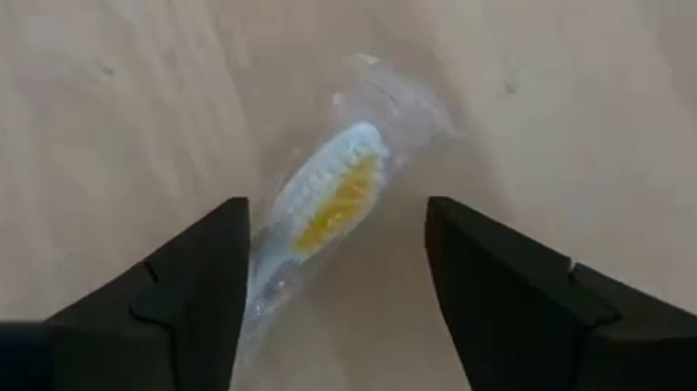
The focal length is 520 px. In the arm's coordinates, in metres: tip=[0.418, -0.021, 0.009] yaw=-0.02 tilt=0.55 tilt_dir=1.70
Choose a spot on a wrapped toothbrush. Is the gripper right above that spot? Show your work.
Wrapped toothbrush: pixel (284, 269)
Spot straight below the gripper: (336, 214)
Offset right in the picture ≈ -0.012 m
Offset up in the picture ≈ -0.012 m
Picture right, in the arm's axes = (cos(yaw), sin(yaw)) = (cos(-0.02), sin(-0.02)) = (1.000, -0.020)
Picture up, in the arm's axes = (-sin(yaw), cos(yaw)) = (0.020, 1.000)
Move = offset right × picture right + offset up × picture up = -0.012 × (1.000, -0.020) + (-0.012) × (0.020, 1.000) = (-0.012, -0.012) m
New position = tip + move = (0.418, -0.021) + (-0.012, -0.012) = (0.406, -0.033) m
Distance to move = √((-0.012)² + (-0.012)²) = 0.017 m
Lined up (within 0.02 m)? 0.017 < 0.02, so yes
